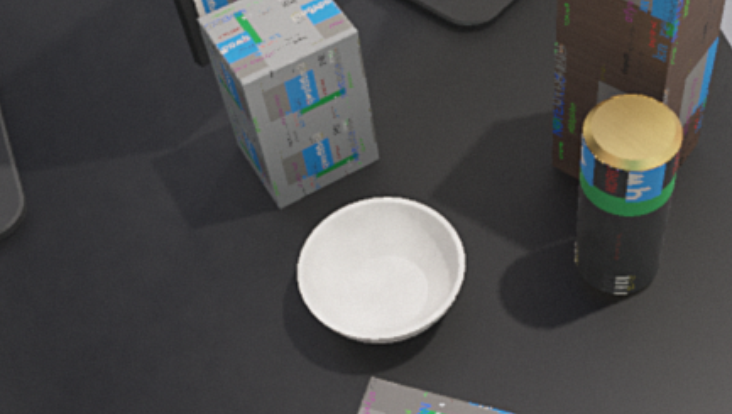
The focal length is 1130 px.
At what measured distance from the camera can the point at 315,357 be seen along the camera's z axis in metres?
0.689

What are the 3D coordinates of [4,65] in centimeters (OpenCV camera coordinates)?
(-27.0, -10.6, 86.7)

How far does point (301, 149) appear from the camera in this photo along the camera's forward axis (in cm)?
72.5

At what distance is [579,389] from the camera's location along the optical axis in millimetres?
655

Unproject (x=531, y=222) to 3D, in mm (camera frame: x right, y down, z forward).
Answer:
(108, 10, 729)

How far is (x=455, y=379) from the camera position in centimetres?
66.9

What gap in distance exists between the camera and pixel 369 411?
44.0cm

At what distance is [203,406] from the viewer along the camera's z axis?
67.9 centimetres

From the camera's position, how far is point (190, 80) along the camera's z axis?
2.746ft

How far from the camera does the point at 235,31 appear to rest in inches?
26.96

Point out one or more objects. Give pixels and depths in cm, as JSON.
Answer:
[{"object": "can", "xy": [626, 191], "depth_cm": 59.9}, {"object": "bowl", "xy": [381, 269], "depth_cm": 71.6}]
